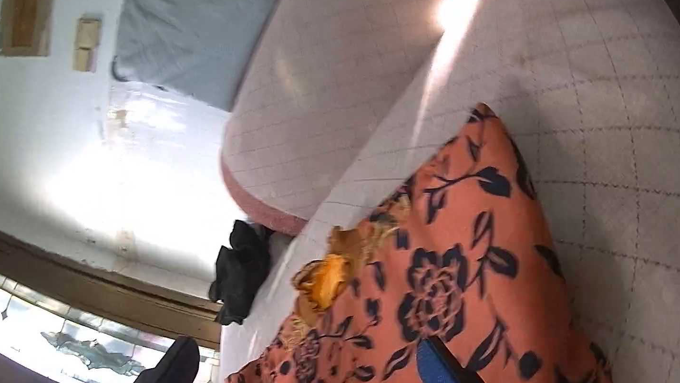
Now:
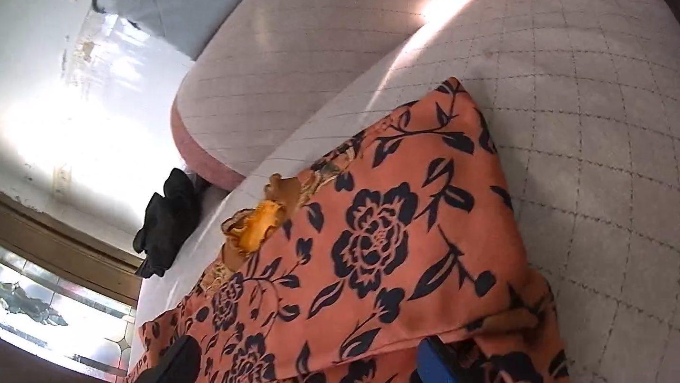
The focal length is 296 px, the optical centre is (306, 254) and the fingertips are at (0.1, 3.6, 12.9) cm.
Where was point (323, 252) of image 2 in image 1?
[390, 314]
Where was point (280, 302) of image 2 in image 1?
[355, 362]
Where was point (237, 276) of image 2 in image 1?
[314, 333]
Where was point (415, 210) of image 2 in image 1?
[467, 276]
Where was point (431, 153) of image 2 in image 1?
[474, 205]
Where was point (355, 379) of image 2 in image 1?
out of view
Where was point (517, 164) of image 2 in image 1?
[572, 202]
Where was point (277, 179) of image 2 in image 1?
[338, 231]
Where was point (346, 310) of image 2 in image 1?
[415, 376]
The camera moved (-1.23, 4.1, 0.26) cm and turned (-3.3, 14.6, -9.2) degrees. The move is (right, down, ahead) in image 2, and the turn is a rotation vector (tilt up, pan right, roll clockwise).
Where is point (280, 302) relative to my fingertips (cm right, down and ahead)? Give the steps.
In image 1: (355, 362)
Lens distortion: too large to triangulate
Depth ≈ 24.9 cm
Right of the camera = (x − centre x) × depth ÷ focal length = (280 − 306) × 24.9 ÷ 296 = -2.2 cm
Down from the camera = (y − centre y) × depth ÷ focal length = (302 − 254) × 24.9 ÷ 296 = 4.0 cm
Offset = (right, down, depth) − fingertips = (-2.2, 4.0, 24.9) − (0.1, 3.6, 12.9) = (-2.3, 0.4, 12.0) cm
Is that point where the fingertips would close? no
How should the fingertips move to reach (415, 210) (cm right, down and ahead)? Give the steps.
In image 1: (467, 276)
Lens distortion: too large to triangulate
Depth ≈ 17.0 cm
Right of the camera ≈ 6.6 cm
Down from the camera ≈ -2.7 cm
Offset = (right, down, depth) − fingertips = (6.6, -2.7, 17.0) − (0.1, 3.6, 12.9) = (6.5, -6.3, 4.1) cm
Is that point where the fingertips would close? no
